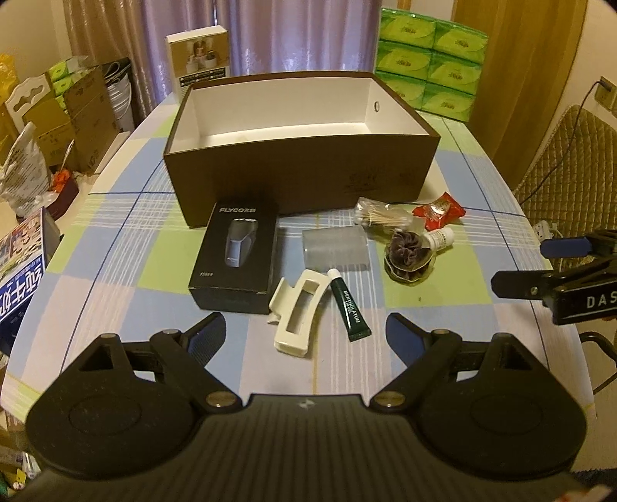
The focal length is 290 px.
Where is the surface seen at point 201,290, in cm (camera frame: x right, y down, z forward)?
(-10.1, 4.3, 26.3)

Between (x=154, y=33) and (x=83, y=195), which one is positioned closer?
(x=83, y=195)

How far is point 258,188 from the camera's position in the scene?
1.116ft

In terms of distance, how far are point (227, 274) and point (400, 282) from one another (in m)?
0.196

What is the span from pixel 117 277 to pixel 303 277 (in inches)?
9.45

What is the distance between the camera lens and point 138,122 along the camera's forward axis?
56.97 inches

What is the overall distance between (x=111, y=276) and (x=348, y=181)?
1.091 ft

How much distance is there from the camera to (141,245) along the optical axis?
1.132 ft

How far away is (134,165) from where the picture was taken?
18.05 inches

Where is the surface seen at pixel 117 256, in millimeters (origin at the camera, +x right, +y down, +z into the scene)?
(-256, 13, 331)

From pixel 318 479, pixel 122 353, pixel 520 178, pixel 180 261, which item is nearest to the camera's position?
pixel 318 479

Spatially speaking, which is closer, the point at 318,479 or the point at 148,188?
the point at 318,479

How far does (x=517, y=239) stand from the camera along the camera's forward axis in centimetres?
37.7

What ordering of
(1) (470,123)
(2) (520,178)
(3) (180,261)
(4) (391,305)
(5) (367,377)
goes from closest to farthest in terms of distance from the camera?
(5) (367,377) < (4) (391,305) < (3) (180,261) < (1) (470,123) < (2) (520,178)

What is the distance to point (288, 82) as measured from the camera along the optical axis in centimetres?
46.1

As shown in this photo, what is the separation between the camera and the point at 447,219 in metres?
0.383

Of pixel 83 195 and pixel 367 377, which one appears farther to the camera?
pixel 83 195

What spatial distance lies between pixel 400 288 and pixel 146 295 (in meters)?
0.298

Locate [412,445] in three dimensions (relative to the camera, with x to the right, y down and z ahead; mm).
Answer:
(21, 39, 44)

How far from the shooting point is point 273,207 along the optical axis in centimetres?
33.7

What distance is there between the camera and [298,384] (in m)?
0.247

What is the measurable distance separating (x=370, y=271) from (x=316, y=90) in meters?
0.358

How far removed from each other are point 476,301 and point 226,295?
29.1cm
